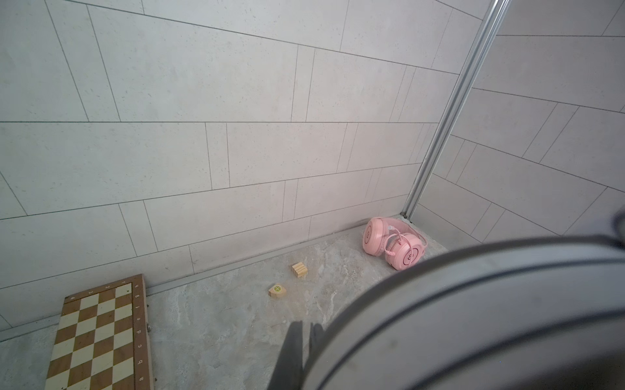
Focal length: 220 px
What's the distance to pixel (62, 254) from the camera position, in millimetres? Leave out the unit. 387
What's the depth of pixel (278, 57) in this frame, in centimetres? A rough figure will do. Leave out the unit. 40
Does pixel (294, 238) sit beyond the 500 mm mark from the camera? yes
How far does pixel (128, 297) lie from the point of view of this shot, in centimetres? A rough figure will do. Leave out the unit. 43
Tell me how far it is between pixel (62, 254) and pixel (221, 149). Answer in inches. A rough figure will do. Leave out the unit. 13
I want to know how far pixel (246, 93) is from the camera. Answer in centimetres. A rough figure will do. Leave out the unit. 40
